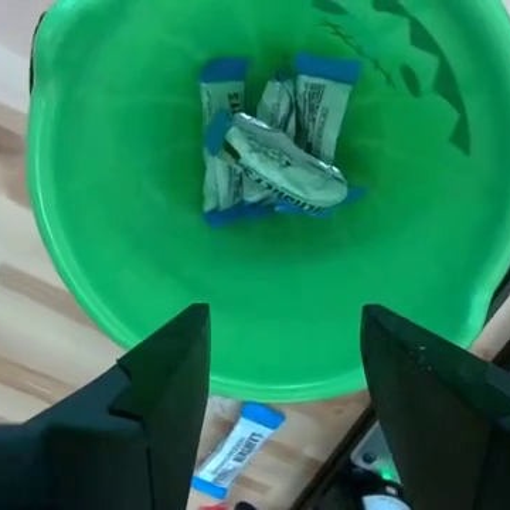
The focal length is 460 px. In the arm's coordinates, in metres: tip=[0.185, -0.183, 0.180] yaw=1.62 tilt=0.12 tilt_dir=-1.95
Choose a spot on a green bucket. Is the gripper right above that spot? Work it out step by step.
Green bucket: at (412, 250)
Going straight down, the gripper lands at: (304, 206)
Error right in the picture ≈ 0.048 m
Error up in the picture ≈ -0.009 m
Picture right, in the arm's axes = (cos(yaw), sin(yaw)) = (cos(1.62), sin(1.62)) = (-0.049, 0.999)
Picture up, in the arm's axes = (-sin(yaw), cos(yaw)) = (-0.999, -0.049)
Move = error right × picture right + error up × picture up = 0.048 × (-0.049, 0.999) + (-0.009) × (-0.999, -0.049) = (0.007, 0.048) m
Goal = tip + move = (0.185, -0.183) + (0.007, 0.048) = (0.192, -0.135) m
Length of the move = √(0.007² + 0.048²) = 0.049 m
Lined up (within 0.02 m)? 0.049 ≥ 0.02, so no
